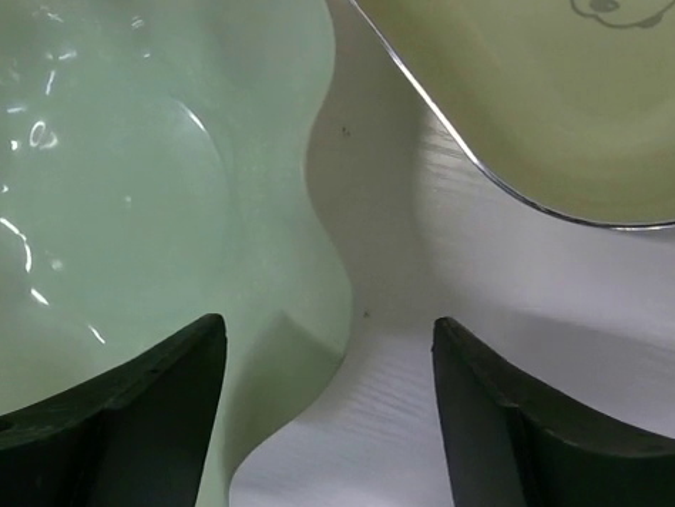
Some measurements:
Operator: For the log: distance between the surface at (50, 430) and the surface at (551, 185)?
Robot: The distance separating the surface at (50, 430) and the surface at (551, 185) is roughly 136mm.
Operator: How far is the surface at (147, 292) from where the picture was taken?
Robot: From where the picture was taken, the surface at (147, 292) is about 222mm away.
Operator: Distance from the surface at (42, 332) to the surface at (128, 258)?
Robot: Going straight from the surface at (128, 258) to the surface at (42, 332) covers 51mm.
